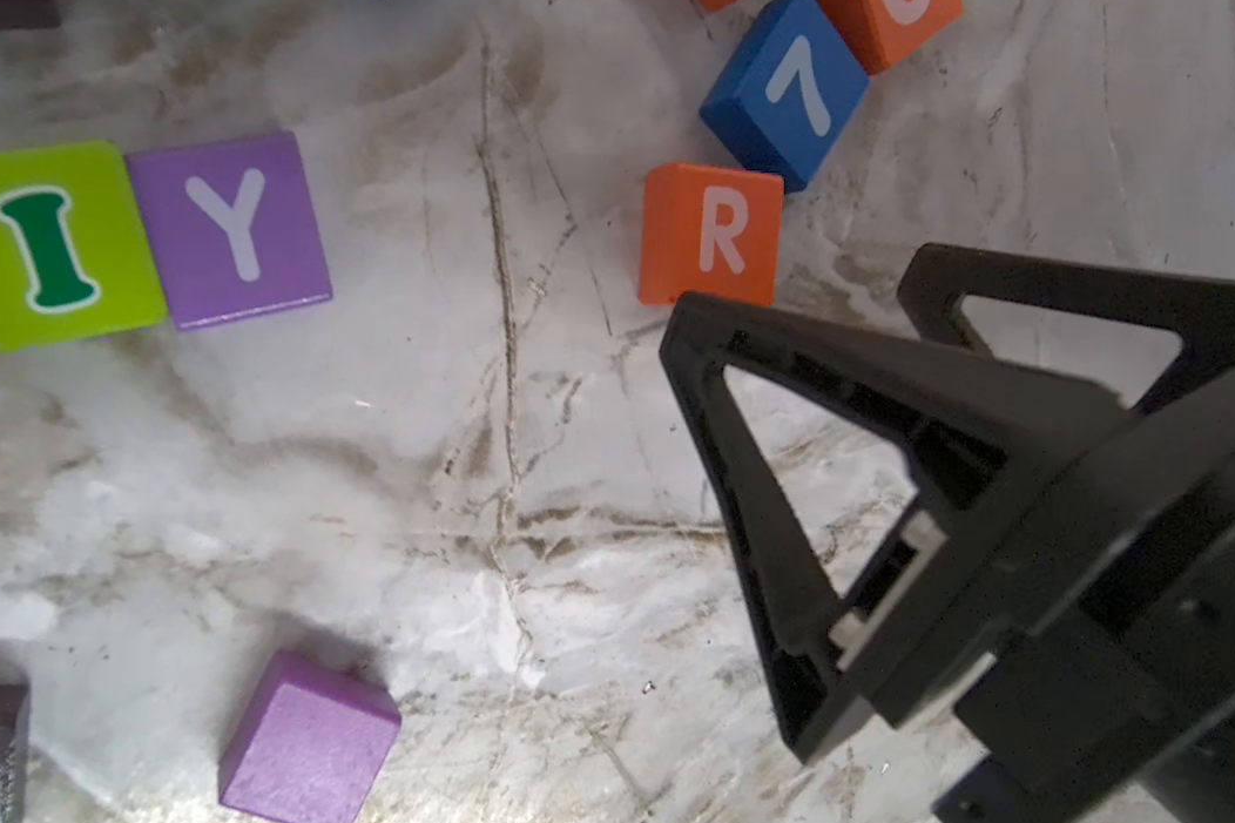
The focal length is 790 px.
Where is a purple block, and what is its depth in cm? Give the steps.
Location: (223, 197)
Edges: (151, 246), (312, 209)
Size in pixels = sqrt((312 - 151)**2 + (246 - 209)**2) = 165 px
Real size ~ 2.9 cm
Distance = focal length * real size / size in pixels = 790 * 2.9 / 165 = 13.9 cm
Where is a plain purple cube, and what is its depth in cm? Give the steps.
Location: (317, 730)
Edges: (241, 719), (373, 779)
Size in pixels = sqrt((373 - 241)**2 + (779 - 719)**2) = 145 px
Real size ~ 3.2 cm
Distance = focal length * real size / size in pixels = 790 * 3.2 / 145 = 17.4 cm
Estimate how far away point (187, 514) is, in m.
0.166
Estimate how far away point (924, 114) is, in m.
0.218
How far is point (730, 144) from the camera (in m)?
0.193
